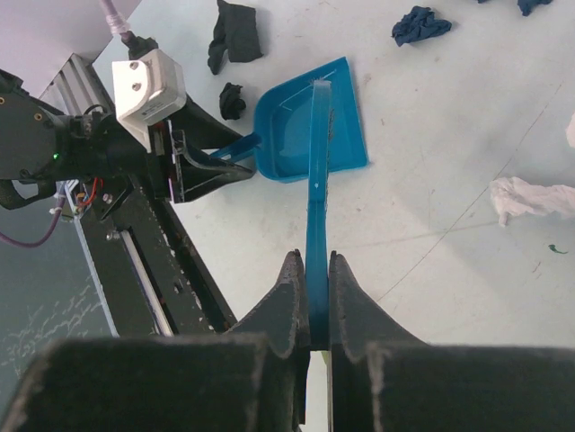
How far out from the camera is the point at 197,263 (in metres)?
0.461

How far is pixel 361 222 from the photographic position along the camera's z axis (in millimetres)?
353

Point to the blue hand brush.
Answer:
(317, 207)

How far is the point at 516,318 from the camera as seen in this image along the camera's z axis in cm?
26.5

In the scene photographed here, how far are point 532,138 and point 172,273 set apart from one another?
1.299 ft

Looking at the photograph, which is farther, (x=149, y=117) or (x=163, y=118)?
(x=163, y=118)

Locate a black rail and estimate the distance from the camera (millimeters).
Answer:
(164,271), 476 millimeters

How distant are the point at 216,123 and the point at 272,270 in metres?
0.162

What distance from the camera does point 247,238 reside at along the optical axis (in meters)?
0.423

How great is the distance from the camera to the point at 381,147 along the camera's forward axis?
1.189ft

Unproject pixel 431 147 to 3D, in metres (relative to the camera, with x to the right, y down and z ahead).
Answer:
(0.129, -0.061, 0.335)

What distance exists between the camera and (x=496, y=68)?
32.0 cm

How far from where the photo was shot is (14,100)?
0.300 meters

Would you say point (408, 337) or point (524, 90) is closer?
point (408, 337)

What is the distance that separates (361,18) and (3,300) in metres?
0.682

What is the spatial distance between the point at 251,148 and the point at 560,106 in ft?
0.964

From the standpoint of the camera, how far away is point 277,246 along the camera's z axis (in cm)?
39.8

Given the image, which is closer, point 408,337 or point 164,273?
point 408,337

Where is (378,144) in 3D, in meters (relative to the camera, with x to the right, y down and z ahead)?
(0.088, -0.068, 0.365)
